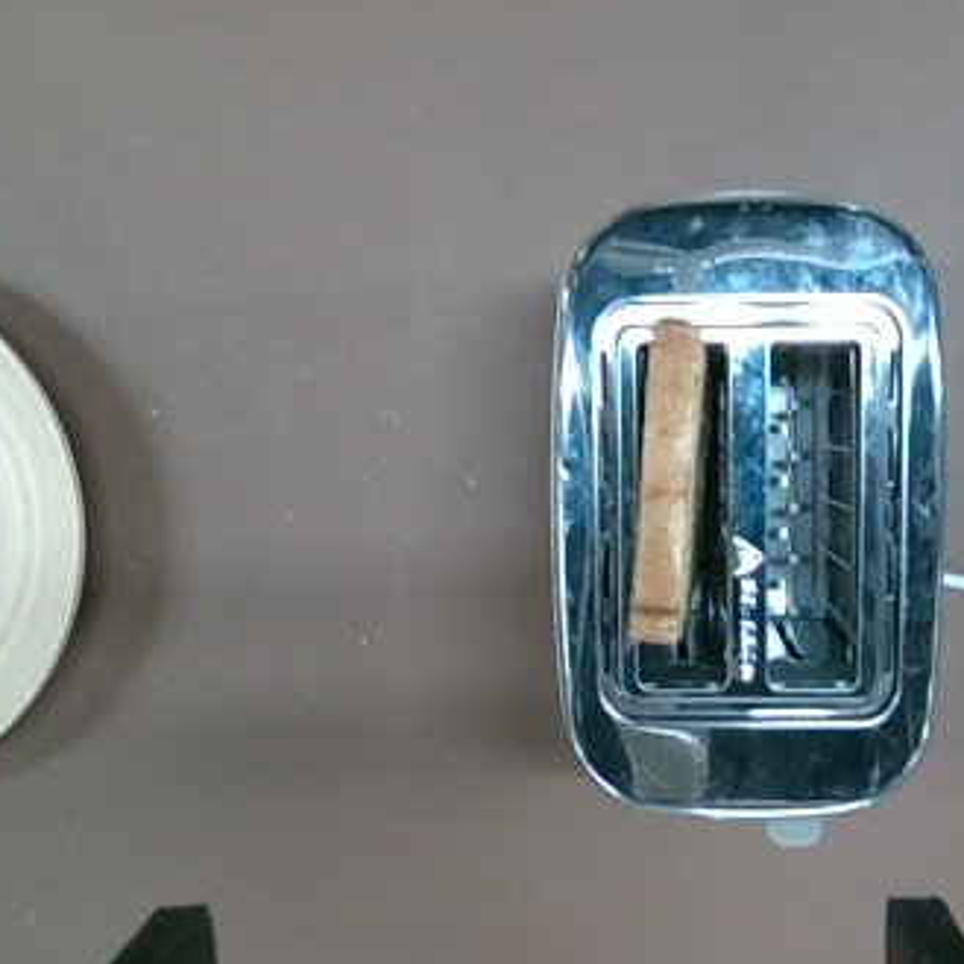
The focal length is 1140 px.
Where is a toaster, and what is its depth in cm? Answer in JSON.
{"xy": [786, 707], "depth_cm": 45.4}
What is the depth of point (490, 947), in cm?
65.0
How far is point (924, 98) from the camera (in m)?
0.605
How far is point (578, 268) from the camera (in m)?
0.442
